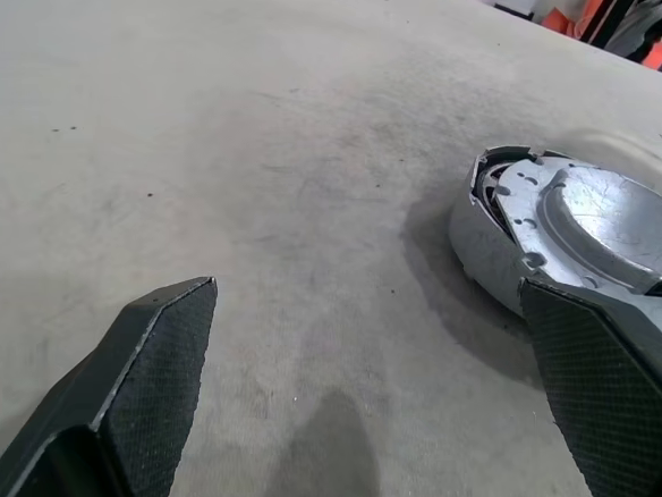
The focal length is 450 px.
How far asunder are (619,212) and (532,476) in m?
0.092

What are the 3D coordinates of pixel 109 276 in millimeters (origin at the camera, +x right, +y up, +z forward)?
(-68, -9, 136)

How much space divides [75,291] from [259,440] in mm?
71

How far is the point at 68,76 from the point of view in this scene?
21.6cm

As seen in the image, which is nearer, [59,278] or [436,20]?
[59,278]

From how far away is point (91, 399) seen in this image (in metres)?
0.058

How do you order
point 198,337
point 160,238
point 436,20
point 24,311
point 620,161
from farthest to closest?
point 436,20
point 620,161
point 160,238
point 24,311
point 198,337

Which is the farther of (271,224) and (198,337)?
(271,224)

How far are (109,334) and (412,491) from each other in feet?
0.268

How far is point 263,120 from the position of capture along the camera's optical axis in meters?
0.222

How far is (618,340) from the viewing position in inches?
2.72

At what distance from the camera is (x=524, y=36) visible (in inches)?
18.65

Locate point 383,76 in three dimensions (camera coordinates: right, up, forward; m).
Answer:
(0.036, 0.116, 0.301)

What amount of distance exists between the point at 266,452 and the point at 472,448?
0.056 metres

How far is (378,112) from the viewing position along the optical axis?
0.257 m

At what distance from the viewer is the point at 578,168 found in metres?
0.171

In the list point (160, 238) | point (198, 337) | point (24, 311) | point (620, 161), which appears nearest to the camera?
point (198, 337)

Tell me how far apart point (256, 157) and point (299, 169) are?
20 millimetres

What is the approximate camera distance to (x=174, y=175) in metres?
0.177

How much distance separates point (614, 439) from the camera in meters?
0.069

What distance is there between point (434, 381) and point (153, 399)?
0.291 ft

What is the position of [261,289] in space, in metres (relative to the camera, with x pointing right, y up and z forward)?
(-0.023, -0.014, 0.144)

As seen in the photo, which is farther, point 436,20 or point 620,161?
point 436,20
